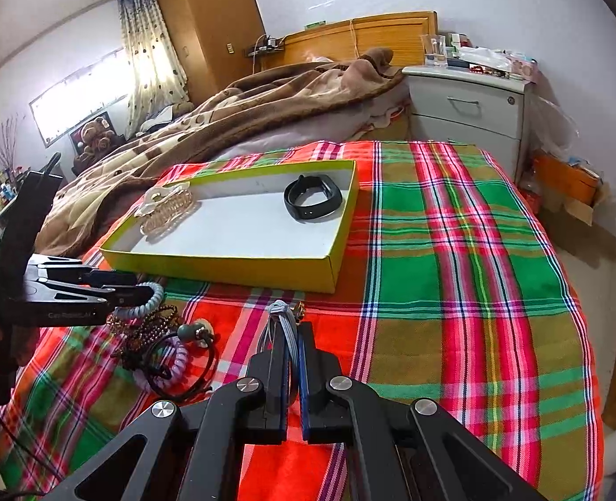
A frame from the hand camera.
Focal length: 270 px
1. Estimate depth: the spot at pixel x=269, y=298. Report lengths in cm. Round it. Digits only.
20
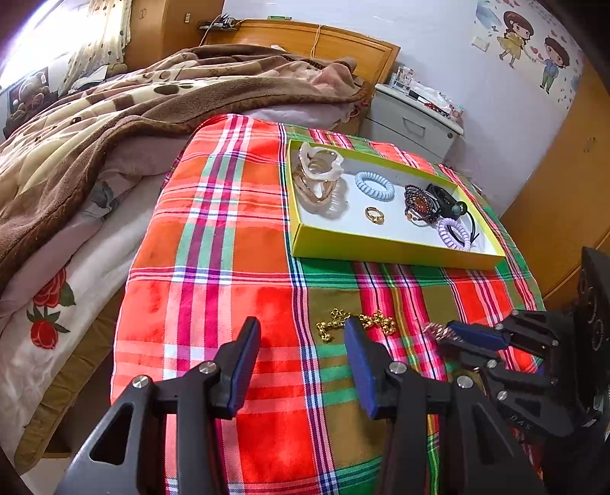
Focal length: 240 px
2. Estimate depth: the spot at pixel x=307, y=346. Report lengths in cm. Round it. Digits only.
14
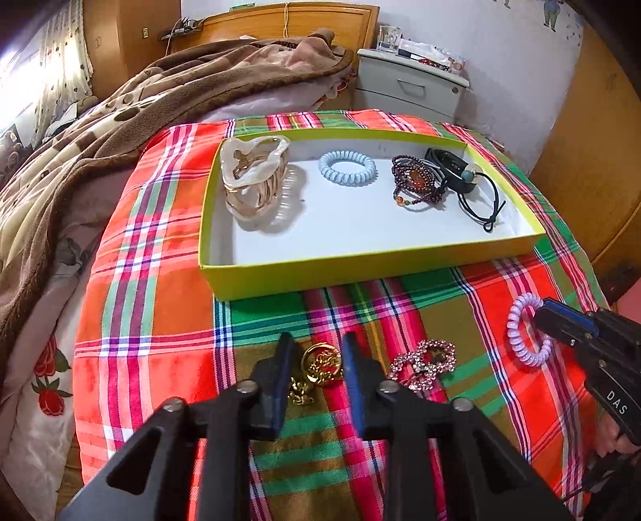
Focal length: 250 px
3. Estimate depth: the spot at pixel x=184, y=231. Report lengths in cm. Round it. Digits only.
16
